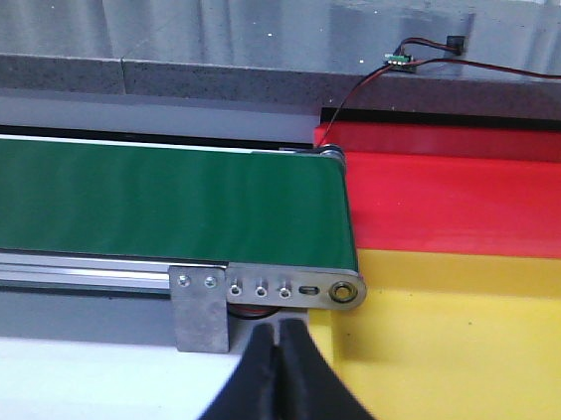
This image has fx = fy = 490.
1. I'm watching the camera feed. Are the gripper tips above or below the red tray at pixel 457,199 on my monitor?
The gripper tips appear below the red tray at pixel 457,199 in the photo.
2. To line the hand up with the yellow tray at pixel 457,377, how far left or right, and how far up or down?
Move 11.0 cm right and 12.2 cm down to align with the yellow tray at pixel 457,377.
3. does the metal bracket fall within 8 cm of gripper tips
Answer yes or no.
No.
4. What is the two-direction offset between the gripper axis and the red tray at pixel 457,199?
The in-plane displacement from the gripper axis to the red tray at pixel 457,199 amounts to 17.9 cm right and 7.2 cm down.
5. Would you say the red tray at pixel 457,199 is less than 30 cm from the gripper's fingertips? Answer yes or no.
No.
